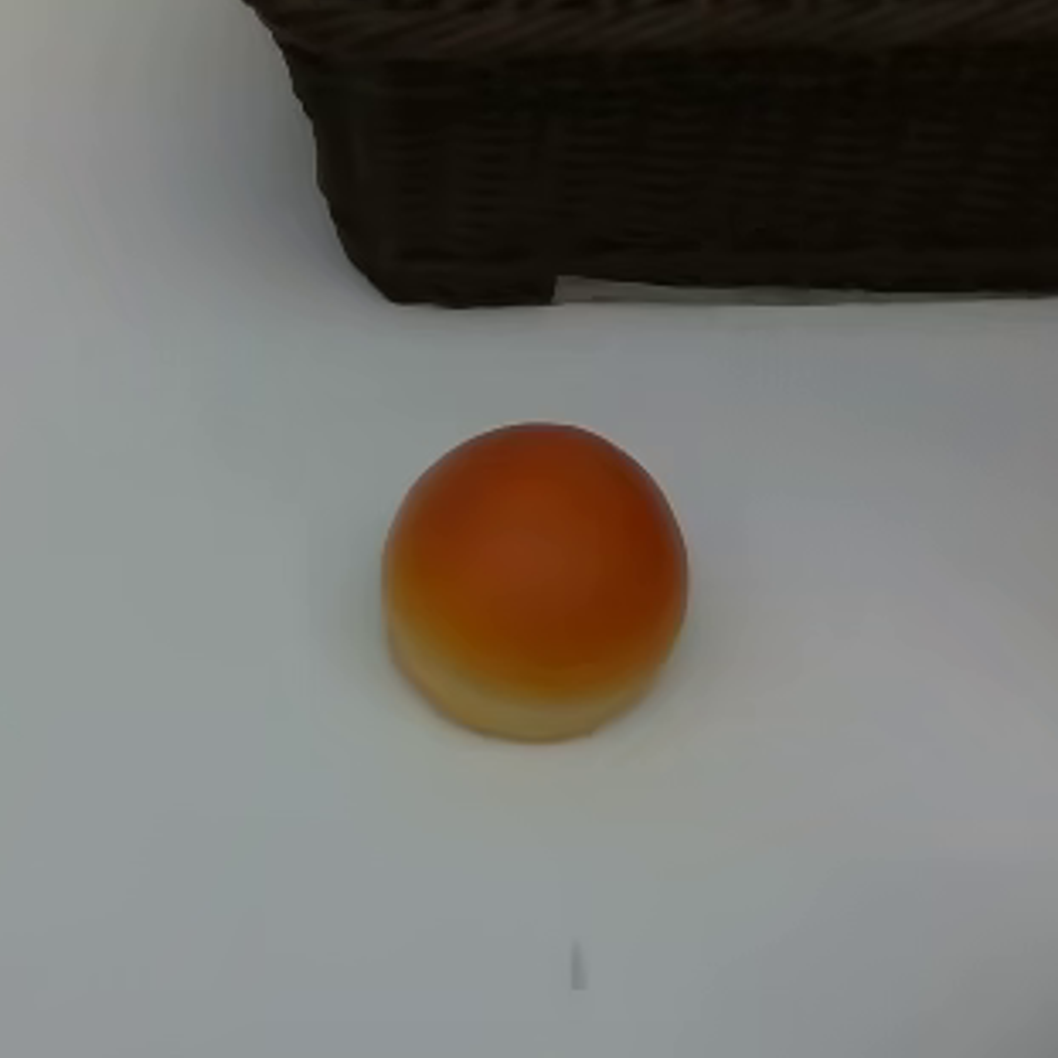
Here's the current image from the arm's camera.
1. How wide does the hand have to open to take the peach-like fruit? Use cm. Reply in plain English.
The real-world width of the peach-like fruit is close to 6.4 centimetres.
